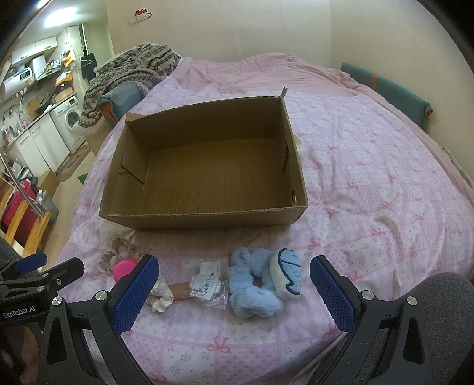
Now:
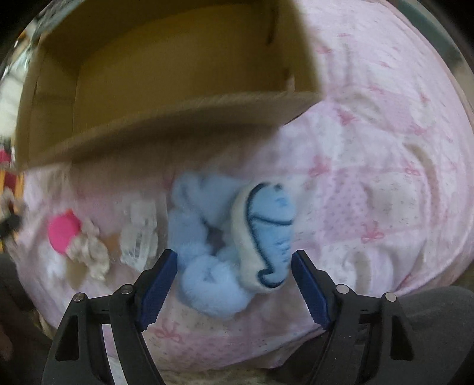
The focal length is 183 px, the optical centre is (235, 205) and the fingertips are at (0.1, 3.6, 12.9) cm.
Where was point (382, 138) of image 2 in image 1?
[355, 219]
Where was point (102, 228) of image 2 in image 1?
[169, 279]
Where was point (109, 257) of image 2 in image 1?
[173, 296]
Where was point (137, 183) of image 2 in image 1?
[202, 253]
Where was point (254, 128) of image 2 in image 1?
[275, 226]
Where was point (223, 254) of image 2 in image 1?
[263, 287]
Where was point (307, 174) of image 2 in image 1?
[307, 248]
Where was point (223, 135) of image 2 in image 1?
[257, 230]
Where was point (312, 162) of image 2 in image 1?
[309, 241]
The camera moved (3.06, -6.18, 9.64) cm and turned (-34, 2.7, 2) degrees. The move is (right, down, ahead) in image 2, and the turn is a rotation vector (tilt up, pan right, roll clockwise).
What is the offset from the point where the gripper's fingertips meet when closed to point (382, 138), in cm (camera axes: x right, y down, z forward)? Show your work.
In image 1: (355, 219)
Lens distortion: too large to triangulate
Depth by eye ≈ 14.2 cm
Right of the camera ≈ 16.1 cm
Down from the camera ≈ -7.4 cm
From the fingertips = (right, down, depth) - fingertips = (16.1, -7.4, 14.2) - (0.1, 3.6, 12.9) = (16.0, -11.0, 1.3) cm
Would closing now pinch that exact spot? no
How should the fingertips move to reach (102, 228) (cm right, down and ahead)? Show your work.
In image 1: (169, 279)
Lens distortion: too large to triangulate
Depth by eye ≈ 15.1 cm
Right of the camera ≈ -13.7 cm
Down from the camera ≈ 2.3 cm
From the fingertips = (right, down, depth) - fingertips = (-13.7, 2.3, 15.1) - (0.1, 3.6, 12.9) = (-13.8, -1.3, 2.2) cm
Would closing now pinch that exact spot? no
